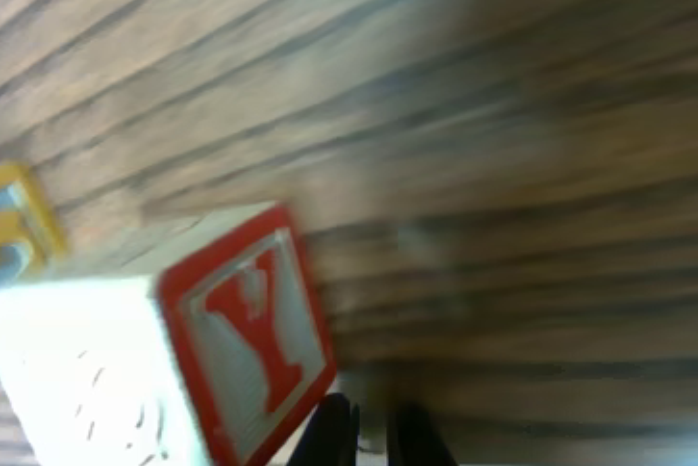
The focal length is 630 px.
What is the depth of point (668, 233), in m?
0.073
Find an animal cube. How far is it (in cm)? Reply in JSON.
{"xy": [160, 339], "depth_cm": 6.9}
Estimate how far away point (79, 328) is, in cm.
7.2
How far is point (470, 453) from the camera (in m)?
0.094
